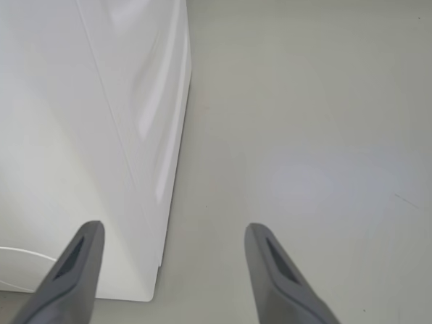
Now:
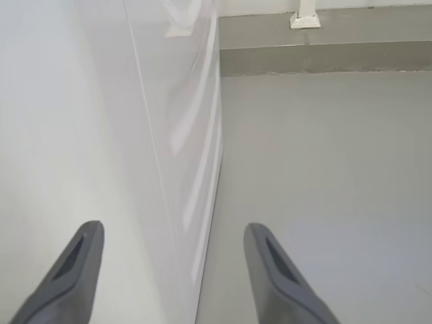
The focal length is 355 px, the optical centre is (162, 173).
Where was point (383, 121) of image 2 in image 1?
[363, 30]
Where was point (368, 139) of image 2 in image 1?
[347, 50]
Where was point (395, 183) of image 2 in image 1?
[375, 92]
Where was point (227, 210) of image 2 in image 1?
[197, 131]
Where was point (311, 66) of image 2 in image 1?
out of view
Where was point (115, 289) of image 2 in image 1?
[53, 202]
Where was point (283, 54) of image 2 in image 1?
out of view
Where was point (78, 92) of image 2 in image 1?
out of view
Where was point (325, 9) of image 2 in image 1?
out of view
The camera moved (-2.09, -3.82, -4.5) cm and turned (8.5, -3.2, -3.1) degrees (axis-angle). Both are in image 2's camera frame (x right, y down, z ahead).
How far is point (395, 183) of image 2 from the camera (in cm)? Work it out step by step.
In image 1: (375, 92)
Lens distortion: small
Corrected for the turn = (375, 92) rotated by (-8.5, 3.2, 3.1) degrees = (401, 156)
Shift in y = 156 - 183 = -27 px
Pixels from centre = 156 - 173 = -17 px
Depth = (focal length * move down - pixels from centre * move ahead) / shift = (355 * (-3.82) - (-17) * (-4.5)) / (-27) = (-1356.1 - 76.5) / (-27) = -1432.6 / (-27) = 53.1 cm
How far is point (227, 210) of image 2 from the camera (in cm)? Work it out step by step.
In image 1: (197, 131)
Lens distortion: small
Corrected for the turn = (197, 131) rotated by (-8.5, 3.2, 3.1) degrees = (218, 186)
Shift in y = 186 - 210 = -24 px
Pixels from centre = 186 - 173 = 13 px
Depth = (focal length * move down - pixels from centre * move ahead) / shift = (355 * (-3.82) - 13 * (-4.5)) / (-24) = (-1356.1 - (-58.5)) / (-24) = -1297.6 / (-24) = 54.1 cm
